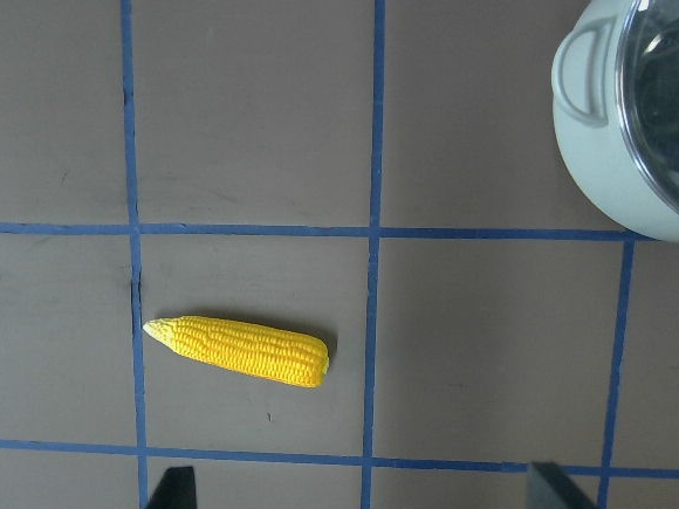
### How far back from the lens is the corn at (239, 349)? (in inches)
20.0 in

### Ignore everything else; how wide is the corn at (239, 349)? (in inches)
1.9 in

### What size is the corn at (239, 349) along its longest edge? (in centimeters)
18.5 cm

